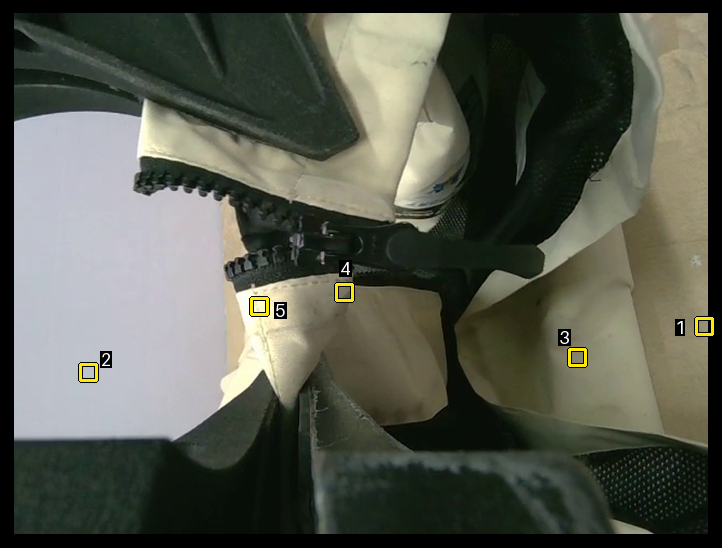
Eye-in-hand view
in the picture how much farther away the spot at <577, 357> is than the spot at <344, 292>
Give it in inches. 6.4
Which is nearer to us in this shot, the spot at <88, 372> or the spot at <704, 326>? spot at <704, 326>
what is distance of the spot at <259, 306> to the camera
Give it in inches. 4.2
